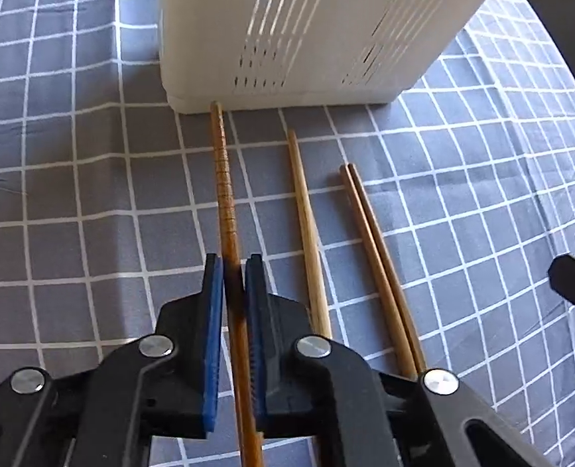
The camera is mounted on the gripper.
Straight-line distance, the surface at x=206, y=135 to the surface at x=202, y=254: 6 cm.
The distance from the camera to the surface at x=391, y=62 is 18 cm.
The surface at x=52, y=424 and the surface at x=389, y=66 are 19 cm apart.
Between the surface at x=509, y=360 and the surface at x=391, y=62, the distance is 18 cm.
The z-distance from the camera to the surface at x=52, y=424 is 6 cm.
